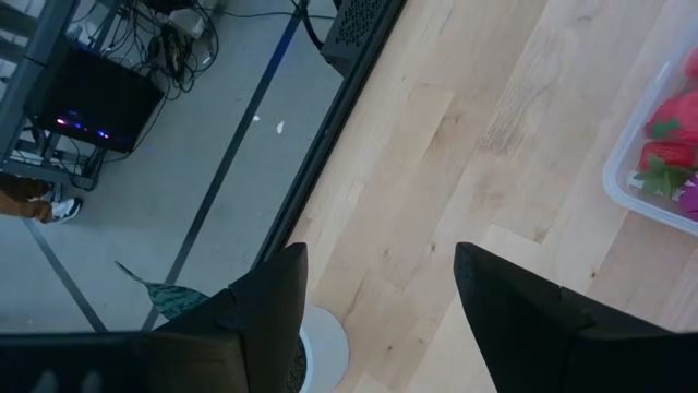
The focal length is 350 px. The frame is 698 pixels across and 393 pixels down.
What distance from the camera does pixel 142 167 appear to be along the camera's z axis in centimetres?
214.5

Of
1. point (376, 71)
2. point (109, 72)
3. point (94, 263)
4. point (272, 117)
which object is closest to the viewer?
point (376, 71)

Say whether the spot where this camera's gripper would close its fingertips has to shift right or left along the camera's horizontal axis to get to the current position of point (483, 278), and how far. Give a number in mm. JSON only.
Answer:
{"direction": "right", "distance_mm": 22}

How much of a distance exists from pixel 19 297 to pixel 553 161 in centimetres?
354.1

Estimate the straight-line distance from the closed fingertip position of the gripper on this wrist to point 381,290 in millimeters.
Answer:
283

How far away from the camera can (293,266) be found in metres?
0.088

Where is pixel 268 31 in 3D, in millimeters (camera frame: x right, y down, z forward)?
(-425, -862, 1795)

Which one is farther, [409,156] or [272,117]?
[272,117]

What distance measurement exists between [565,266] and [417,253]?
13.5cm

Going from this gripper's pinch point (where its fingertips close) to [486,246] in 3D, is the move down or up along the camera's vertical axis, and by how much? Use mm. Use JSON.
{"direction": "down", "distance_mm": 26}

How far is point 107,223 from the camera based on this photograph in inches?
87.49

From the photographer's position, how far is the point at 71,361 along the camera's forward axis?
0.115 feet

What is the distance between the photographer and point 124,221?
213.6 centimetres

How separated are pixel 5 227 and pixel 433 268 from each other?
389.7 cm

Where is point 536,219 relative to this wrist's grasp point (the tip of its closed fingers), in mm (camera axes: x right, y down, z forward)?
(160, 0, 215)

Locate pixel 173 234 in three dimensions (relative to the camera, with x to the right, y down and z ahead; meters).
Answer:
(-0.959, 0.185, 1.893)

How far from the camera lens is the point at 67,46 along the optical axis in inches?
70.00

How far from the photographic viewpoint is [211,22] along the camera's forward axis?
195.2cm

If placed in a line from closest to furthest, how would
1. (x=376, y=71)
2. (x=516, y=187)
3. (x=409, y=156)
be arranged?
(x=516, y=187), (x=409, y=156), (x=376, y=71)

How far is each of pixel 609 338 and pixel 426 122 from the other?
362mm

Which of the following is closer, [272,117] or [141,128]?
[272,117]

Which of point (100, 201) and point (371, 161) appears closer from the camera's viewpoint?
point (371, 161)

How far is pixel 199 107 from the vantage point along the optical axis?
1.970m

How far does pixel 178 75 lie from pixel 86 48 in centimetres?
45.7

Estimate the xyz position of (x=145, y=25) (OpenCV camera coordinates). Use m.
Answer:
(-1.252, -1.056, 2.119)

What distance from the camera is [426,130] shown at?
39.2 centimetres

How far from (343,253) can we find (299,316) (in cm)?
31.6
